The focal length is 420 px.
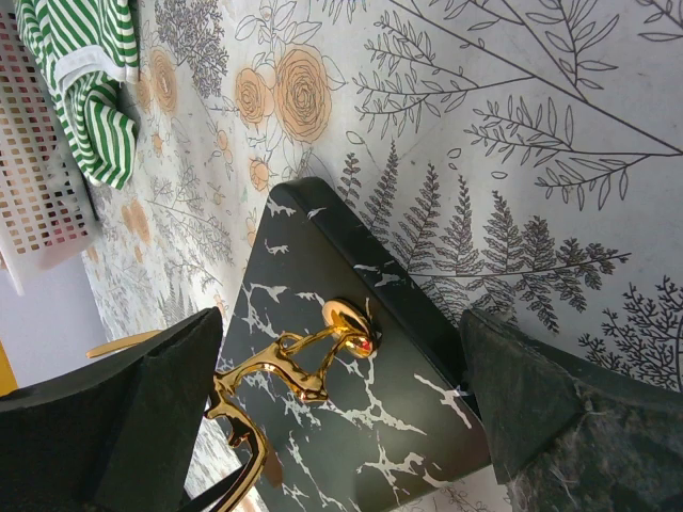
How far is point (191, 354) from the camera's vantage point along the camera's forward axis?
117mm

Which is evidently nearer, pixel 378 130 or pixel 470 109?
pixel 470 109

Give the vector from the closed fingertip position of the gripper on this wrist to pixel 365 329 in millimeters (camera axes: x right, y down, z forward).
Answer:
(8, 8, 12)

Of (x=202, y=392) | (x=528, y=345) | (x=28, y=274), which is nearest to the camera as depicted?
(x=528, y=345)

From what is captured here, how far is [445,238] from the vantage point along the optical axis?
14.9 centimetres

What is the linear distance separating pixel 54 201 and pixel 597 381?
0.571 m

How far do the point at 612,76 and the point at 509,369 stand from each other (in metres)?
0.076

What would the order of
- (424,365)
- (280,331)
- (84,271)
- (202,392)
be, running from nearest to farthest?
(202,392)
(424,365)
(280,331)
(84,271)

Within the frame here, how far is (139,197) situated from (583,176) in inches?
14.90

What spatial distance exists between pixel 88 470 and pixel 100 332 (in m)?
0.873

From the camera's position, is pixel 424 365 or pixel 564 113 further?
pixel 424 365

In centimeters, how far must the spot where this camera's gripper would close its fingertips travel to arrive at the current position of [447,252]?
4.3

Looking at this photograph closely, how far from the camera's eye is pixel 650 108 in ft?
0.315

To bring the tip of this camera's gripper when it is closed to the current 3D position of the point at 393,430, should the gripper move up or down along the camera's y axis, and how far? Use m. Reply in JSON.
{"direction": "down", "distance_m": 0.052}

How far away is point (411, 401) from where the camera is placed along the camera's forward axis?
0.160m

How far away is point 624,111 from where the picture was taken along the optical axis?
100 mm

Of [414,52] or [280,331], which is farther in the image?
[280,331]

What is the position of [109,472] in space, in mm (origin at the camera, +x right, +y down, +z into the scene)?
(-44, 39, 77)

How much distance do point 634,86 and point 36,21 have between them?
461 millimetres

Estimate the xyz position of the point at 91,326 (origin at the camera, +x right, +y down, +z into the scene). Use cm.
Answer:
(-49.2, 12.8, 80.3)

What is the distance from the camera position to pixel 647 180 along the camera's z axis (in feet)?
0.329

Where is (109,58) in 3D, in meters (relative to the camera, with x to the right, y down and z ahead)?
(-0.168, -0.144, 0.294)

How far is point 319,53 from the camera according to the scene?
0.166 meters

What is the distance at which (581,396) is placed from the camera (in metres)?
0.074

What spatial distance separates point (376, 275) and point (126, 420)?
10.0cm

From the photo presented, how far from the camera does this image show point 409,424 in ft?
0.543

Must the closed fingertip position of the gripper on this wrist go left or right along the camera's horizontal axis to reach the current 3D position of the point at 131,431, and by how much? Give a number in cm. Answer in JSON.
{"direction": "left", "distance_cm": 4.3}
